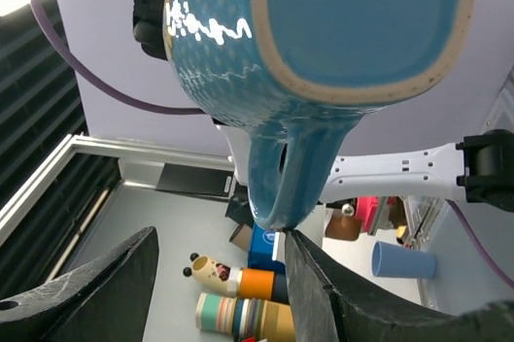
Input: Suppose a person claims the blue mug at <290, 48> is farther from the lens than the handle at <283, 194>. Is that person wrong or right?
A) wrong B) right
Output: A
Input: Does the handle at <283, 194> miss out on being the less distant of it and the blue mug at <290, 48> from the lens?
A) no B) yes
Output: B
